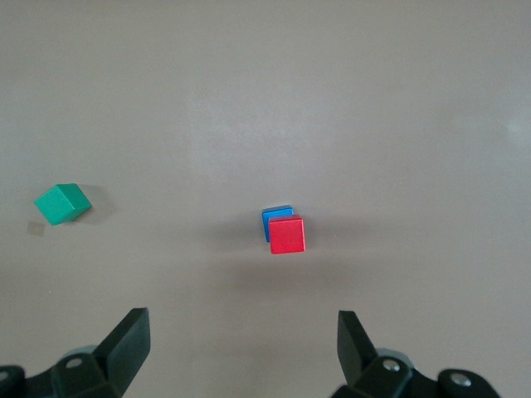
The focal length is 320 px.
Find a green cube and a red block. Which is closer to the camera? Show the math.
Green cube: pixel (62, 203), depth ≈ 50.7 cm
Red block: pixel (288, 235), depth ≈ 45.7 cm
Compare the depths: 45.7 < 50.7
Closer to the camera: red block
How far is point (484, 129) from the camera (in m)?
0.542
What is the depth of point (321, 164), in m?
0.548
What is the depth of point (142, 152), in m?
0.548
